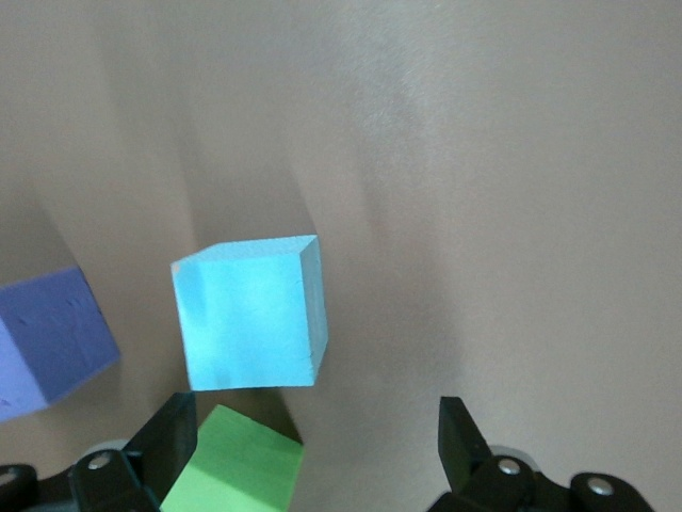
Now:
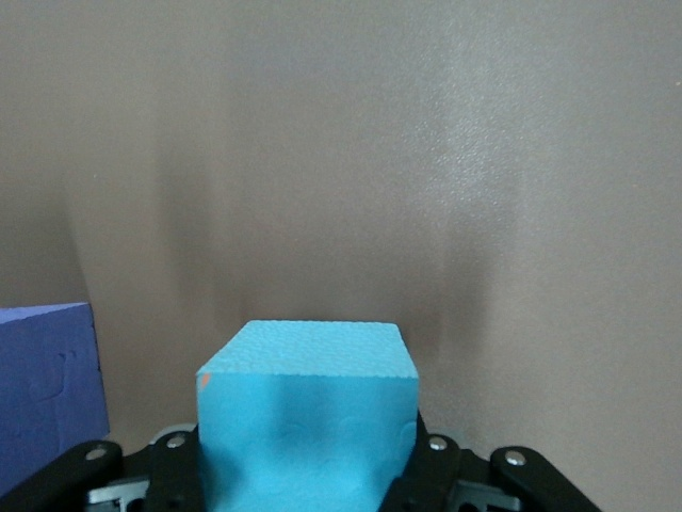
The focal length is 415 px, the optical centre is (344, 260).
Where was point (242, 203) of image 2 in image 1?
[167, 164]
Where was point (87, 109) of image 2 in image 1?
[31, 121]
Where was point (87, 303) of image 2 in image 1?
[76, 266]
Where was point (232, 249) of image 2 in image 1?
[170, 199]
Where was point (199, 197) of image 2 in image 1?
[135, 168]
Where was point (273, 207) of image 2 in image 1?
[190, 161]
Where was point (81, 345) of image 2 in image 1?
[81, 295]
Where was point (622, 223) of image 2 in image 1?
[429, 113]
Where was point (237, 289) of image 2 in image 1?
[181, 227]
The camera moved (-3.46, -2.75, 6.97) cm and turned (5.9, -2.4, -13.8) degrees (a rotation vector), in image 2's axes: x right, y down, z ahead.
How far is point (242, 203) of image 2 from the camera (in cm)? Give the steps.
In image 1: (167, 164)
Lens distortion: small
Corrected for the turn = (167, 164) rotated by (-5.9, 2.4, 13.8) degrees = (213, 173)
Shift in y = 173 - 203 = -30 px
Pixels from centre = 173 - 260 = -87 px
Depth = (focal length * move down - pixels from centre * move ahead) / shift = (415 * (-2.75) - (-87) * 6.97) / (-30) = (-1141.25 - (-606.39)) / (-30) = -534.86 / (-30) = 17.8 cm
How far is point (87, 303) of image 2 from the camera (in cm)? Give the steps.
In image 1: (76, 266)
Lens distortion: small
Corrected for the turn = (76, 266) rotated by (-5.9, 2.4, 13.8) degrees = (101, 247)
Shift in y = 247 - 303 = -56 px
Pixels from centre = 247 - 260 = -13 px
Depth = (focal length * move down - pixels from centre * move ahead) / shift = (415 * (-2.75) - (-13) * 6.97) / (-56) = (-1141.25 - (-90.61)) / (-56) = -1050.64 / (-56) = 18.8 cm
